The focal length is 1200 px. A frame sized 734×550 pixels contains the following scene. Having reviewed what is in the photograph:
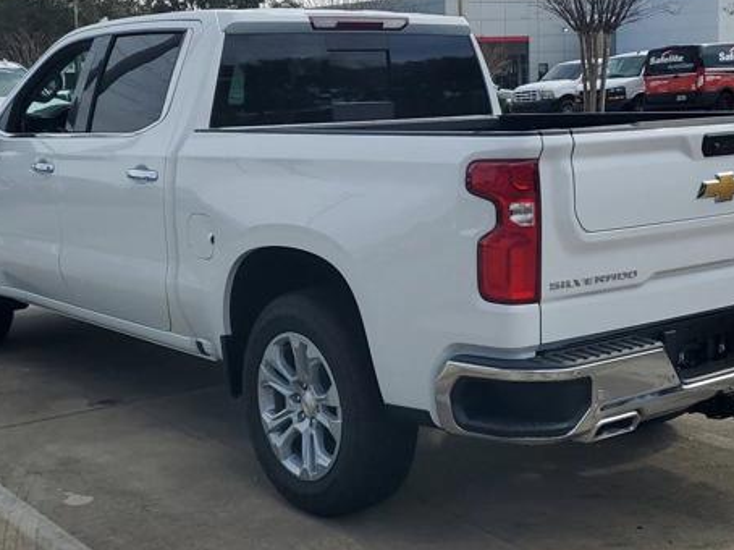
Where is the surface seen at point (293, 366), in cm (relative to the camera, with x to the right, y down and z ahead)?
(-29, 35, 469)

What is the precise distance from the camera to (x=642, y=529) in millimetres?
4491

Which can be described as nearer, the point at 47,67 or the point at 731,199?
the point at 731,199

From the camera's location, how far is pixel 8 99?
6594 mm

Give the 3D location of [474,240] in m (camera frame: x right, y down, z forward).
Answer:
(0.34, -0.11, 3.77)

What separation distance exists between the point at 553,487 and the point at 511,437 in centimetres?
127

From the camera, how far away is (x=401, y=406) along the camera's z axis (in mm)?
4118

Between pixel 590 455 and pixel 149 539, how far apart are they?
2.00 metres

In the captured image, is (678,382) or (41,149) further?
(41,149)

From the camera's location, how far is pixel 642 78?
2909 cm

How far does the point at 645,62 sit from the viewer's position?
1155 inches

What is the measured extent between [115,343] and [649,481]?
12.6 feet

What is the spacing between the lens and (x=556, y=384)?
374cm

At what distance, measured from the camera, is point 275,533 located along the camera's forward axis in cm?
452

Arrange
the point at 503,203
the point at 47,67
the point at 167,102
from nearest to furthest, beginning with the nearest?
the point at 503,203 → the point at 167,102 → the point at 47,67

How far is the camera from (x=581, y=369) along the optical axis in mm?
3710

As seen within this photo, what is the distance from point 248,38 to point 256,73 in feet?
0.53

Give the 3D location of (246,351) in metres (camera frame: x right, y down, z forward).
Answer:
(-0.48, 0.31, 4.83)

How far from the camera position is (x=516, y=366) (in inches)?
146

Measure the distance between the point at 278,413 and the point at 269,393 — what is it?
9 cm

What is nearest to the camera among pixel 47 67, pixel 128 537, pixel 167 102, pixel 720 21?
pixel 128 537

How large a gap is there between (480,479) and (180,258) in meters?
1.59

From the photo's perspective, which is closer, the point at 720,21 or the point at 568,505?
the point at 568,505
